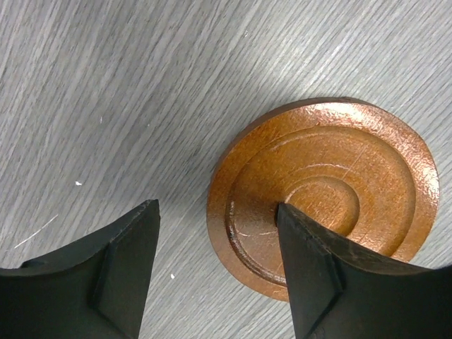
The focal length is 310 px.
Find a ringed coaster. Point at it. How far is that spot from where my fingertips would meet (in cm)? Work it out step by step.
Where the fingertips would meet: pixel (217, 208), depth ~ 14.9 cm
Ringed coaster: pixel (327, 155), depth ~ 13.9 cm
Ahead = object depth - fingertip depth = 13.9 - 14.9 = -1.0 cm
Right of the fingertips ~ 5.0 cm
Down from the fingertips ~ -2.5 cm
Total distance = sqrt(ahead**2 + right**2 + down**2) = sqrt((-1.0)**2 + 5.0**2 + (-2.5)**2) = 5.7 cm
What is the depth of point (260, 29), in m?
0.12
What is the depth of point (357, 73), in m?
0.13
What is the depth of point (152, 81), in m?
0.13
